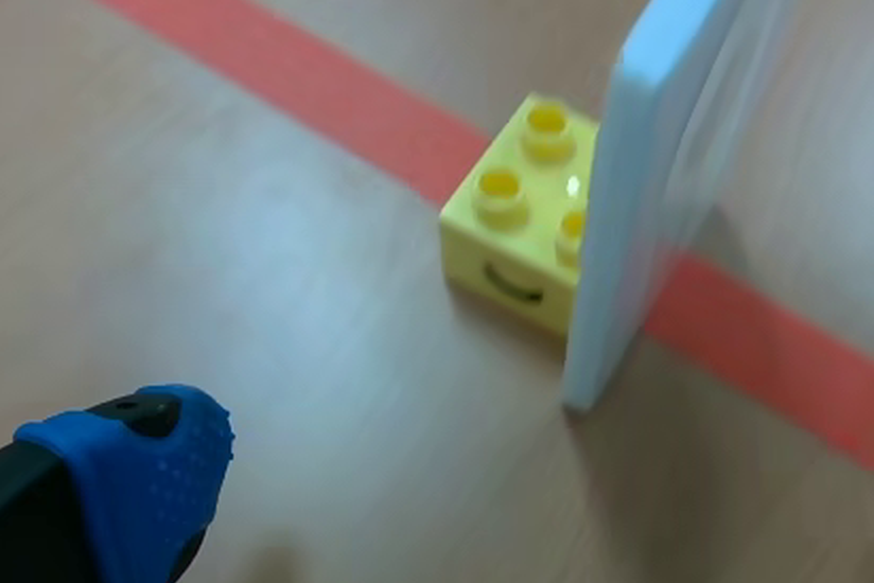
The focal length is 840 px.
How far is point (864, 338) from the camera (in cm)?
15.2
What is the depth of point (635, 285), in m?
0.119
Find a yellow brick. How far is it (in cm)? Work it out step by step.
Position in the image: (514, 221)
Edges: (498, 302), (537, 96)
Size in the image = sqrt((537 - 498)**2 + (302 - 96)**2) = 210 px
True size ~ 3.6 cm
Distance = focal length * true size / size in the image = 840 * 3.6 / 210 = 14.4 cm
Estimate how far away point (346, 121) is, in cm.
16.5
